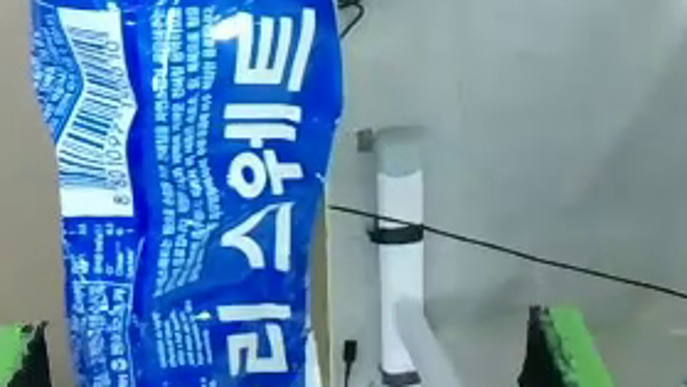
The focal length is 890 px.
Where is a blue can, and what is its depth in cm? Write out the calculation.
Position in the image: (185, 314)
Edge pixels: (63, 264), (314, 241)
Size in the image = sqrt((314 - 63)^2 + (264 - 241)^2) = 252 px
True size: about 4.4 cm
Depth = focal length * true size / size in the image = 890 * 4.4 / 252 = 15.5 cm
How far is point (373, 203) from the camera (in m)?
1.14
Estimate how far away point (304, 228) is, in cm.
15.3
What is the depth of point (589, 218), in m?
1.22
